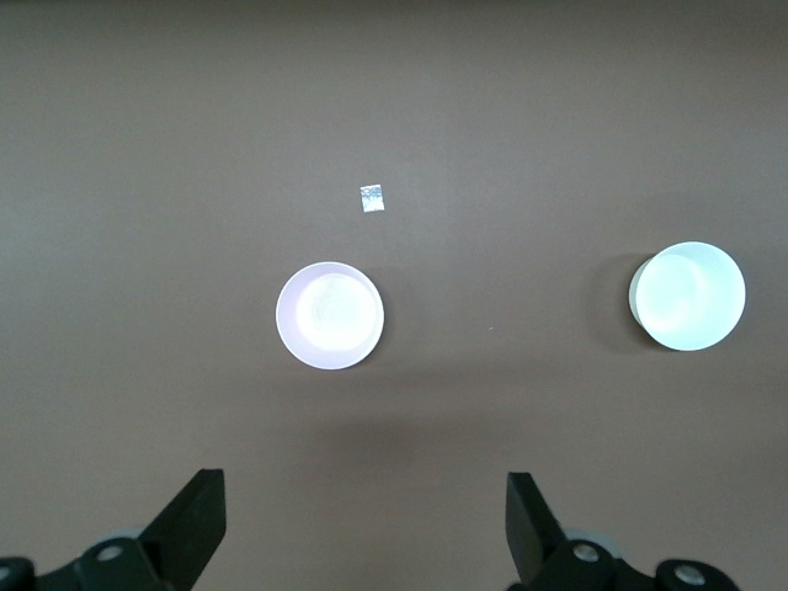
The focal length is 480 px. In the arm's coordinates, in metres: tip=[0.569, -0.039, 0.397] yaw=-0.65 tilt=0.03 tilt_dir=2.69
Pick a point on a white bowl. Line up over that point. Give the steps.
White bowl: at (329, 307)
Where the gripper would land: (400, 321)
Gap right in the image ≈ -0.084 m
Gap up in the image ≈ 0.018 m
Image right, in the arm's axes = (cos(yaw), sin(yaw)) = (cos(-0.65), sin(-0.65)) = (0.796, -0.605)
Image up, in the arm's axes = (-sin(yaw), cos(yaw)) = (0.605, 0.796)
Move = gap right × image right + gap up × image up = -0.084 × (0.796, -0.605) + 0.018 × (0.605, 0.796) = (-0.056, 0.065) m
Goal = tip + move = (0.569, -0.039) + (-0.056, 0.065) = (0.513, 0.026) m
Length of the move = √((-0.056)² + 0.065²) = 0.086 m
Lined up already (within 0.02 m)? 0.086 ≥ 0.02, so no
